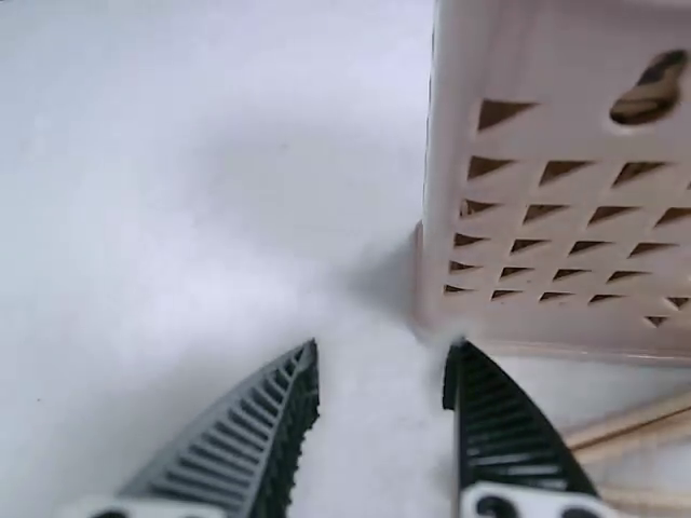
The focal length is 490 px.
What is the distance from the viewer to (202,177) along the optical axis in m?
0.266

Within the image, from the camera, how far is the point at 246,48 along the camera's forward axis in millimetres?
320

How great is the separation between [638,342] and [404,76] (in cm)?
19.4

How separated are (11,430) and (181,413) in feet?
0.241

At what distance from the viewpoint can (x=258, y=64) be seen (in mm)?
311

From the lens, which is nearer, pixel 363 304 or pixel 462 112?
pixel 462 112

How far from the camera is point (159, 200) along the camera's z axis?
0.260 metres

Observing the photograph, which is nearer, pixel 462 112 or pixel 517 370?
pixel 462 112

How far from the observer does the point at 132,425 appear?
7.82 inches

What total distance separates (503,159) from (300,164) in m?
0.173

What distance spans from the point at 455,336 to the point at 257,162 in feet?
0.472

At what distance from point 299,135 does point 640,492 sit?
225 millimetres

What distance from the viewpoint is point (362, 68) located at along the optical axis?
0.982 ft

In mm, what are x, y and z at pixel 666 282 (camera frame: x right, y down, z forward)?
(90, 6, 137)

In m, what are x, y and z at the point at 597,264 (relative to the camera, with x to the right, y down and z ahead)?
(0.069, 0.001, 0.133)

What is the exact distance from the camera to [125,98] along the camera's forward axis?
0.306m

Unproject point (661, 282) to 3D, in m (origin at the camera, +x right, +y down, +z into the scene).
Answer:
(0.089, 0.006, 0.138)

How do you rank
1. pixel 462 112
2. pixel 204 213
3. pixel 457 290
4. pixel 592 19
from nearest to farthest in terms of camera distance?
pixel 592 19 → pixel 462 112 → pixel 457 290 → pixel 204 213

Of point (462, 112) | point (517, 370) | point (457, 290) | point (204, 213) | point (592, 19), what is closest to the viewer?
point (592, 19)

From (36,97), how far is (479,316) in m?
0.311

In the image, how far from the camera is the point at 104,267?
0.241 m

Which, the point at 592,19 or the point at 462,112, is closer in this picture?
the point at 592,19

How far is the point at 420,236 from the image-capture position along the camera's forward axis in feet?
0.741
